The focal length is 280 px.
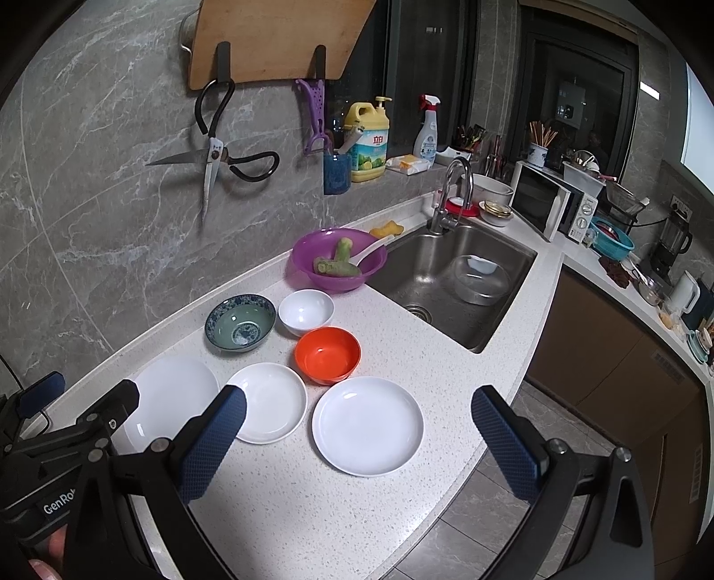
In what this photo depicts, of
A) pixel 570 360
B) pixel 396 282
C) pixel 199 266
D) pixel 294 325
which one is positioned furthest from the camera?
pixel 570 360

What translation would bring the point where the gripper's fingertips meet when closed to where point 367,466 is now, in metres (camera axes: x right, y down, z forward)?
(0.013, 0.203, 0.228)

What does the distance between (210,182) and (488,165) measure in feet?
6.17

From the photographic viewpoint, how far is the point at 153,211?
339 millimetres

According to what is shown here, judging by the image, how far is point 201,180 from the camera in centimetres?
38.5

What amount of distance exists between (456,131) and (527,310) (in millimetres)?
1281

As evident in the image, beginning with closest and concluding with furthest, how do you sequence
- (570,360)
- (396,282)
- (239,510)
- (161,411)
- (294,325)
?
(239,510) → (161,411) → (294,325) → (396,282) → (570,360)

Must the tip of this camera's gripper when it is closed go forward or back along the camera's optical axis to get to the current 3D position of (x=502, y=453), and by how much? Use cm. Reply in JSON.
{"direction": "back", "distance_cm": 5.3}

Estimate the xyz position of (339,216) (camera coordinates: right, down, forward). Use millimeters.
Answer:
(-54, -258, 750)

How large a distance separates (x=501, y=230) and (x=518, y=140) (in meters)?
1.11

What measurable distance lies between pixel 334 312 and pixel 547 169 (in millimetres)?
1757

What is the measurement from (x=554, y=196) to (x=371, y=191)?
1040 mm

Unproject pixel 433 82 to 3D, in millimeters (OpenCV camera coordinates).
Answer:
(344, -1020, 893)

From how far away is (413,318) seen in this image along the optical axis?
609 mm

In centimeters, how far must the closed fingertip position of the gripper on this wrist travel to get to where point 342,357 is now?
38.4

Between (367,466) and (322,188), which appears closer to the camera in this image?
(367,466)

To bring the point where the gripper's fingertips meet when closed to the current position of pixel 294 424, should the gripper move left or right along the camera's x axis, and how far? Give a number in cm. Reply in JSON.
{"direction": "left", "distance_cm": 10.4}

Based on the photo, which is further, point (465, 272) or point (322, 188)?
point (465, 272)

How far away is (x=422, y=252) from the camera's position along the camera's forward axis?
1.10 m

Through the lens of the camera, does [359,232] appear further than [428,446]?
Yes

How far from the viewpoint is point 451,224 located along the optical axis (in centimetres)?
108.2

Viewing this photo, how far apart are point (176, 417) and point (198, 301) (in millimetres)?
247

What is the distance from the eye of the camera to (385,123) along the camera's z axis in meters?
0.71

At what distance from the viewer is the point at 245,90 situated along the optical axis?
34.4 cm

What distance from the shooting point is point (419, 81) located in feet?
2.69

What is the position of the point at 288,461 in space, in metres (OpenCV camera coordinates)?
(-0.105, 0.235, 0.355)

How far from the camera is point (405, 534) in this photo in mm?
276
